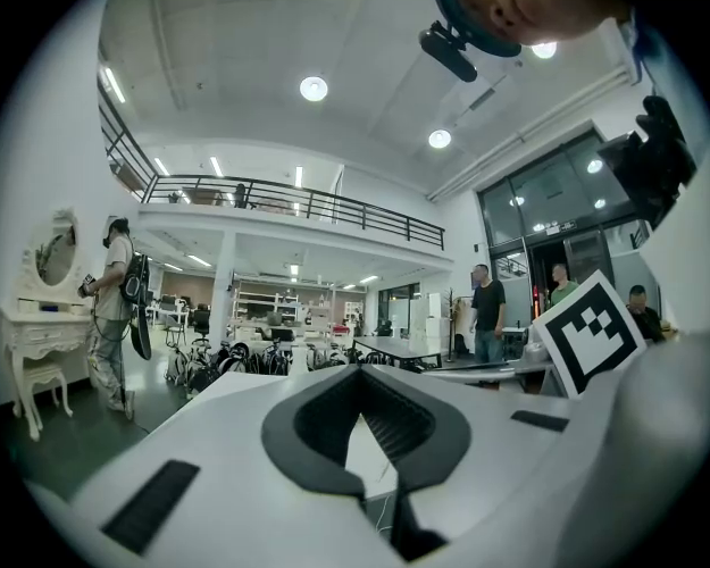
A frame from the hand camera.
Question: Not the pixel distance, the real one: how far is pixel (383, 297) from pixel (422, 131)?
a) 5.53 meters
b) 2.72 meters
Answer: a

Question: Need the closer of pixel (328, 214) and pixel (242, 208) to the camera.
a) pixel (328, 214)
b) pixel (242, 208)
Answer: b

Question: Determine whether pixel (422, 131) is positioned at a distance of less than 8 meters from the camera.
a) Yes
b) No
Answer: a

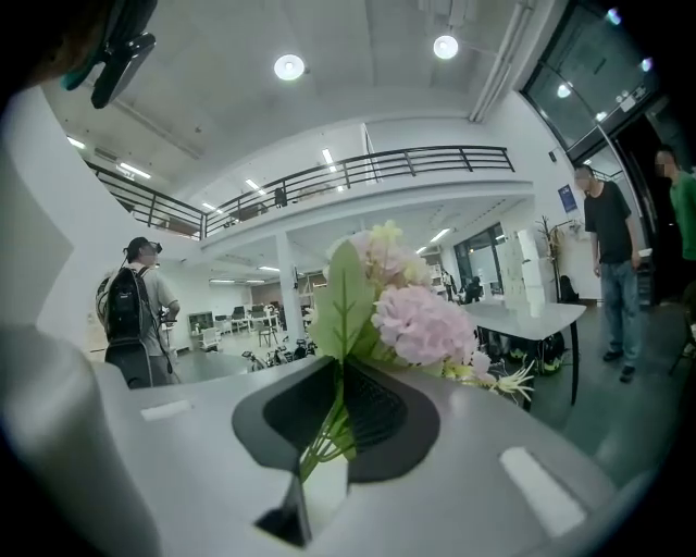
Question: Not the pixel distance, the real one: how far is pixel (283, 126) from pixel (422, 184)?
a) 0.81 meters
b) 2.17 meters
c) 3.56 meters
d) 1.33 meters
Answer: c

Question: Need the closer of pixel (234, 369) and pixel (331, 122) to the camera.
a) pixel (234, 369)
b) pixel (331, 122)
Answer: a

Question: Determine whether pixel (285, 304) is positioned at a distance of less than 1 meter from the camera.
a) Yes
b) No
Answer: b

